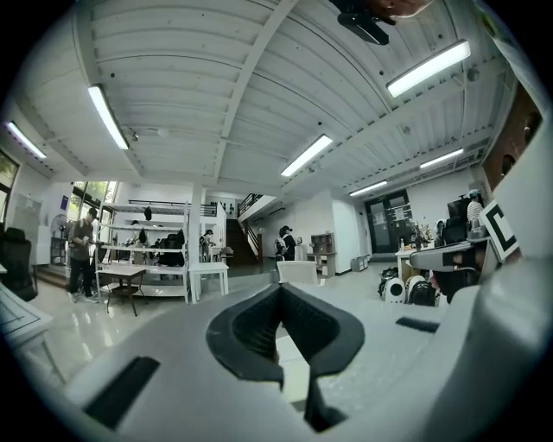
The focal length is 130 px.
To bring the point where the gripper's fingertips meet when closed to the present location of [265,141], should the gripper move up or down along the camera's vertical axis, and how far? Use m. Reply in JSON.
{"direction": "up", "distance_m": 1.503}

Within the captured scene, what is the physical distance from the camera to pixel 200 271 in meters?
1.70

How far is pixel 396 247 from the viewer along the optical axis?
4.08m

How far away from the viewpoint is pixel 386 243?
4.44 metres

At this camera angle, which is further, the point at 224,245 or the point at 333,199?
the point at 224,245

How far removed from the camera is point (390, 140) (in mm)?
1962

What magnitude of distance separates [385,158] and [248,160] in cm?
338.2

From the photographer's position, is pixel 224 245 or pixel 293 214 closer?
pixel 224 245

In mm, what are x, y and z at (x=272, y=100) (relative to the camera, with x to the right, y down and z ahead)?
(-71, -1618, 1403)

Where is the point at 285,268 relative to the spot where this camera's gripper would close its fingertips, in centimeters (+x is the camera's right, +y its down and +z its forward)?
(8.2, 52.0, 136.0)

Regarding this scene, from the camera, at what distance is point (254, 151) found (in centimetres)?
241.4

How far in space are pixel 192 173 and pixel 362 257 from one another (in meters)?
5.69

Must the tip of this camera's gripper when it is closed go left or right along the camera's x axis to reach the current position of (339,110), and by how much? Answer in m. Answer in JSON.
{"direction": "right", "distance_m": 0.917}

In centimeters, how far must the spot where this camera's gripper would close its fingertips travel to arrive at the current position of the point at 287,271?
147.4

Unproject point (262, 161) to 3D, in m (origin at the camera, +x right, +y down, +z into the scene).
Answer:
(-0.350, -1.307, 2.779)

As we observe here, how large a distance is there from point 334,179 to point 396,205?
3.16 m

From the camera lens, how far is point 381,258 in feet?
14.14

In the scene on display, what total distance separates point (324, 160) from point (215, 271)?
303.1 cm

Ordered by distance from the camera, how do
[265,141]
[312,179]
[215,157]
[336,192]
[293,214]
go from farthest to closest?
[293,214] > [336,192] > [312,179] > [215,157] > [265,141]

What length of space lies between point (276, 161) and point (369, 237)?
4.97 m

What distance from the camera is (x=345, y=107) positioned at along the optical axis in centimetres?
145.4

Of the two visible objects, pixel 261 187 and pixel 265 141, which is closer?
pixel 265 141

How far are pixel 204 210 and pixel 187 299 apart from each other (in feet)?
14.77

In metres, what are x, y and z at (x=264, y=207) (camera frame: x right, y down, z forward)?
(-0.497, -0.473, 4.950)

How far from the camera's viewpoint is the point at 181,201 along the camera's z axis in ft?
16.47

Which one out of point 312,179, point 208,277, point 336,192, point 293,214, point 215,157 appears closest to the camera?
point 215,157

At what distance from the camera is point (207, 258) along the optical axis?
459.2 centimetres
